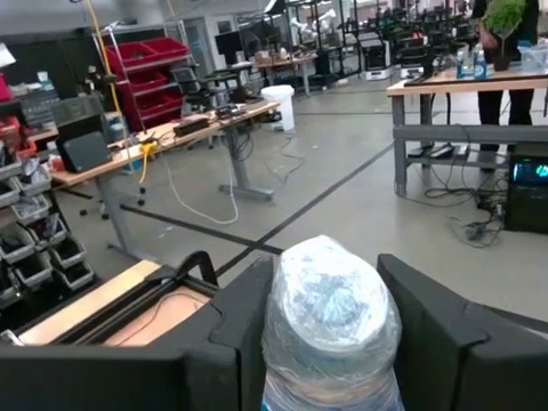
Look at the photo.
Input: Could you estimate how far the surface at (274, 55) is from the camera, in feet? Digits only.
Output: 16.2
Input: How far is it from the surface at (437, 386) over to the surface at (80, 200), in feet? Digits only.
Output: 14.8
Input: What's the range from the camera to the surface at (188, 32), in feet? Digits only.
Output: 16.3
